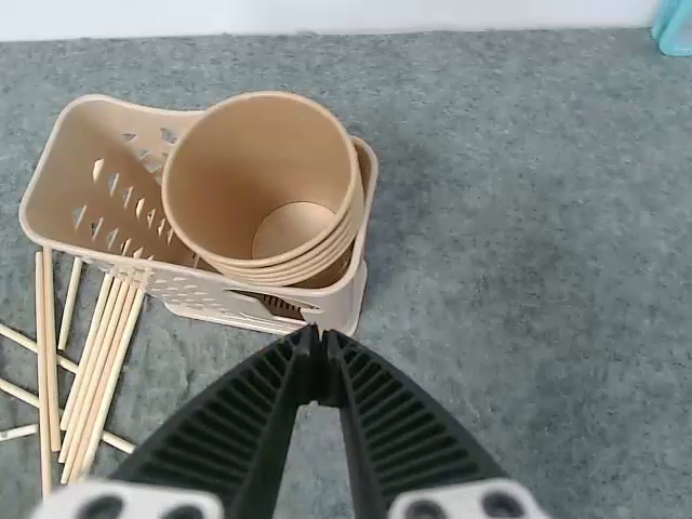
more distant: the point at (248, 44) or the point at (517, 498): point at (248, 44)
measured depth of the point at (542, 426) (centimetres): 32.1
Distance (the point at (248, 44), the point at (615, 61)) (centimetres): 32.2
